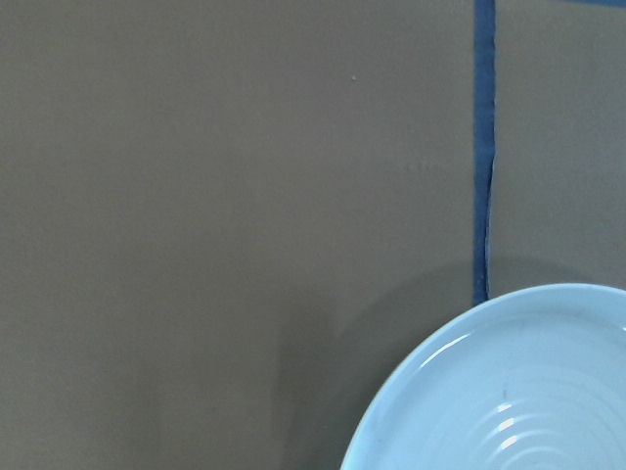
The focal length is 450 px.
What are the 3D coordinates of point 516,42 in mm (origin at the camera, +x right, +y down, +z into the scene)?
(88, -84, 196)

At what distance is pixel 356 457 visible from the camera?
17.4 cm

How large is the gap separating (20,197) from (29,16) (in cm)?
6.7

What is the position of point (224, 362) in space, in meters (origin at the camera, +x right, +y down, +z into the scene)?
(-0.034, 0.048, 0.174)

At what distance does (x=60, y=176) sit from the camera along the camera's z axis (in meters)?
0.167

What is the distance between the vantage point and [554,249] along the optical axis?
197mm

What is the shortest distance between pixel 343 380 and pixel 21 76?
0.167 m

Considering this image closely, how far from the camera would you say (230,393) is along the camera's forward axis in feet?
0.573

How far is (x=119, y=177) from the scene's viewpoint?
0.556ft

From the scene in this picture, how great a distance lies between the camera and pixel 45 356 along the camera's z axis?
0.165 meters

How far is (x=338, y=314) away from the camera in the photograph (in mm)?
182

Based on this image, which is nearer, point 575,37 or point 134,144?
point 134,144

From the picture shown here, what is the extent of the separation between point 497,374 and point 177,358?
0.426 ft

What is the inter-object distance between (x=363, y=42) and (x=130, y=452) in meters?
0.183

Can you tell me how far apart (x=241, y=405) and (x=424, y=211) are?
107 mm

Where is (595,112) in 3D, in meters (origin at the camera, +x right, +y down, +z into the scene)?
(0.126, -0.056, 0.201)

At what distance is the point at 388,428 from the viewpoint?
7.06 inches

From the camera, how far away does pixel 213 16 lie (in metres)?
0.176

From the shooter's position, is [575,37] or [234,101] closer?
[234,101]

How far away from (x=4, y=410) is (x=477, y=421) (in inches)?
7.14
